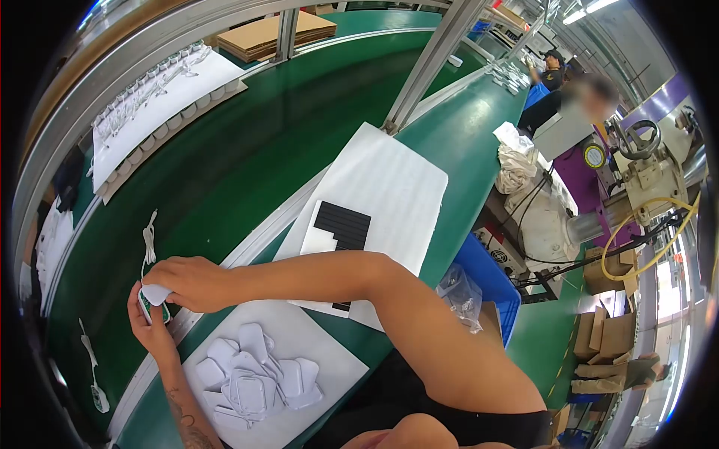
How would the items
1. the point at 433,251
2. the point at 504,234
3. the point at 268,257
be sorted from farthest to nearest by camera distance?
the point at 504,234
the point at 433,251
the point at 268,257

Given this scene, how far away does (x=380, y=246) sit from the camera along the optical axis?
1.440 ft

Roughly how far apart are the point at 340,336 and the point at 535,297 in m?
0.890

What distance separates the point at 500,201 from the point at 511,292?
1.398 ft

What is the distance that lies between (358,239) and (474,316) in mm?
472

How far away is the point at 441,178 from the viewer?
1.768ft

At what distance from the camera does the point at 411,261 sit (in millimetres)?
449

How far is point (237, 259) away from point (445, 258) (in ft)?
1.373

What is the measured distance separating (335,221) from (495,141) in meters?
0.689

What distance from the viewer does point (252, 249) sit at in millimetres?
380

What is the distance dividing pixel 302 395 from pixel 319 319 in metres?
0.147

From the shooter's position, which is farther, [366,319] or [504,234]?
[504,234]

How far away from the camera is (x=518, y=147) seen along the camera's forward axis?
2.339 feet

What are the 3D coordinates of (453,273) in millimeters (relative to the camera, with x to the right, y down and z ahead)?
(336, 142, 809)

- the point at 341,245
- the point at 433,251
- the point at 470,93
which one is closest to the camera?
the point at 341,245

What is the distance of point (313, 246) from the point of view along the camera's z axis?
0.407 m

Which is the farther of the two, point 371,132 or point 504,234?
point 504,234

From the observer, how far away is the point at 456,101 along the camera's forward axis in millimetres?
705

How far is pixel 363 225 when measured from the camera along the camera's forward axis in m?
0.441

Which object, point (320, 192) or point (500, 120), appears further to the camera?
point (500, 120)

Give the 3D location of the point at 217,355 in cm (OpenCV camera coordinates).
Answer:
(-24.7, 20.2, 28.9)

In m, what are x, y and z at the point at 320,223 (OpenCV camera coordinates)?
(-0.080, -0.022, 0.423)

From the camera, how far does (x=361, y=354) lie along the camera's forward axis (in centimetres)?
37.7
